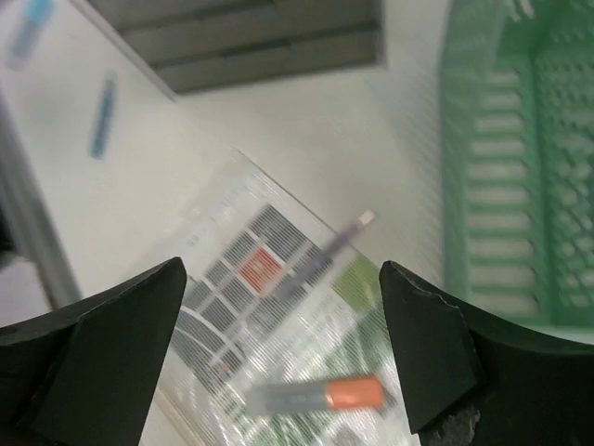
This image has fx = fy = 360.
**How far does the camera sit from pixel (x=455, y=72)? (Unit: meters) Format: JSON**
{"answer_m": 0.257}

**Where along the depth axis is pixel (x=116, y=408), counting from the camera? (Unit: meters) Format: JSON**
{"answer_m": 0.095}

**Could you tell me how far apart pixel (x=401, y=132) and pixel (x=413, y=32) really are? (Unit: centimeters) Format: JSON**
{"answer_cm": 11.1}

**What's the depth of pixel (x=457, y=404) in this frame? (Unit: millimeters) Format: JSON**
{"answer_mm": 81}

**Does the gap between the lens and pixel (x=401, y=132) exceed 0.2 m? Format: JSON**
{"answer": true}

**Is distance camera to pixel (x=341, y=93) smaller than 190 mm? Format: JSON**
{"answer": false}

